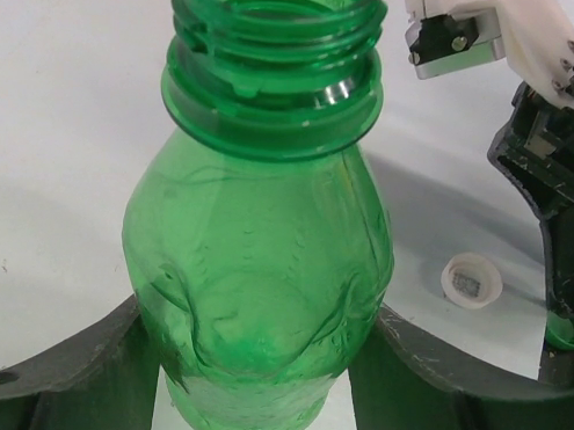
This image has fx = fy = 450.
(1) Relative to the gripper, how far over to the left or right is the white cap @ (471, 278)?
[1] right: 12.0cm
[2] left: 12.0cm
Solution: 1
(2) How much does the wrist need to advance for the fingertips to be even with the white cap @ (471, 278)?
[1] 20.3cm
[2] 3.6cm
[3] 11.4cm
[4] 6.4cm
Solution: 4
(3) How far away from the viewer does the green bottle @ (256, 238) sit?
[1] 17.2cm
[2] 11.6cm
[3] 25.5cm
[4] 7.8cm
Solution: 4
